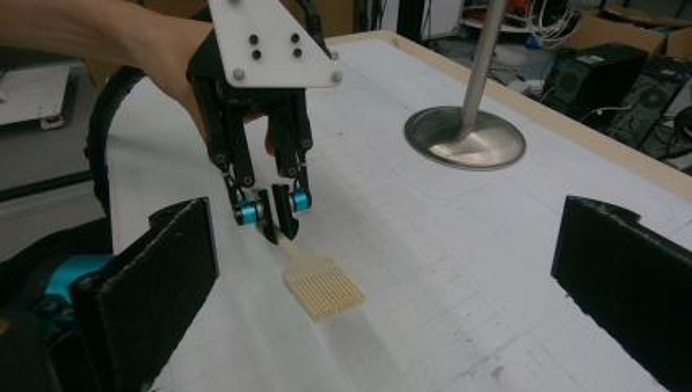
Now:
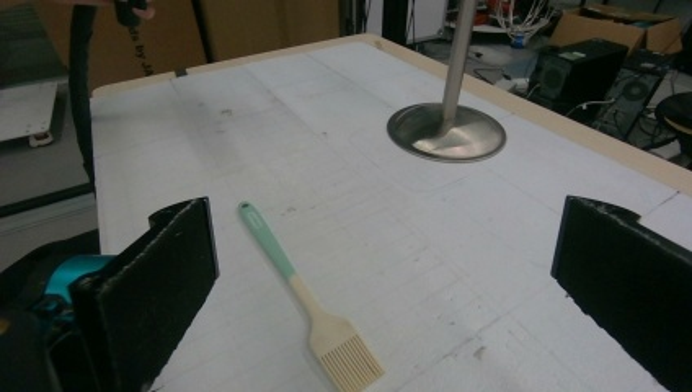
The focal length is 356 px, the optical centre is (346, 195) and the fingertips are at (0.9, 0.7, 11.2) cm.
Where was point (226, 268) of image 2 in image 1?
[236, 270]
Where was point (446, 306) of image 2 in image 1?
[463, 321]
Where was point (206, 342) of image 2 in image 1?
[219, 347]
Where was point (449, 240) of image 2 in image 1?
[467, 252]
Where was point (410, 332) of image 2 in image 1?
[426, 347]
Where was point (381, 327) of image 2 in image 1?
[396, 340]
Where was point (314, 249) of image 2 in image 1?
[328, 254]
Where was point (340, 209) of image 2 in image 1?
[355, 214]
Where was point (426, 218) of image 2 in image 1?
[443, 227]
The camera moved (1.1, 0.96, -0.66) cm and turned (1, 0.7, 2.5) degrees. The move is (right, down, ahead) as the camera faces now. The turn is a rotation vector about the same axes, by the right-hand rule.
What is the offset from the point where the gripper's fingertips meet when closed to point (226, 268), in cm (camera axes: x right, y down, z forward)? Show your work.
In image 1: (236, 270)
Lens distortion: small
With the camera's turn undone = (236, 270) rotated by (-1, -0.7, -2.5) degrees = (234, 282)
Parallax in y = 282 - 268 = 14 px
Pixels from centre = 282 - 195 = 87 px
Depth = (focal length * move down - pixels from centre * move ahead) / parallax = (356 * 0.96 - 87 * (-0.66)) / 14 = (341.76 - (-57.42)) / 14 = 399.18 / 14 = 28.5 cm
Right of the camera = (x - centre x) * depth / focal length = (226 - 346) * 28.5 / 356 = -9.6 cm
Down from the camera = (y - centre y) * depth / focal length = (268 - 195) * 28.5 / 356 = 5.8 cm
From the fingertips = (right, down, depth) - fingertips = (-9.6, 5.8, 28.5) - (0.9, 0.7, 11.2) = (-10.5, 5.1, 17.3) cm
Between the fingers? no
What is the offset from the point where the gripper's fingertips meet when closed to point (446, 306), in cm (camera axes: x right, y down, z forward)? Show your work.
In image 1: (463, 321)
Lens distortion: small
With the camera's turn undone = (463, 321) rotated by (-1, -0.7, -2.5) degrees = (464, 322)
Parallax in x = 464 - 446 = 18 px
Pixels from centre = 464 - 346 = 118 px
Depth = (focal length * move right - pixels from centre * move ahead) / parallax = (356 * 1.1 - 118 * (-0.66)) / 18 = (391.6 - (-77.88)) / 18 = 469.48 / 18 = 26.1 cm
Right of the camera = (x - centre x) * depth / focal length = (446 - 346) * 26.1 / 356 = 7.3 cm
Down from the camera = (y - centre y) * depth / focal length = (306 - 195) * 26.1 / 356 = 8.1 cm
From the fingertips = (right, down, depth) - fingertips = (7.3, 8.1, 26.1) - (0.9, 0.7, 11.2) = (6.4, 7.4, 14.9) cm
Between the fingers? no
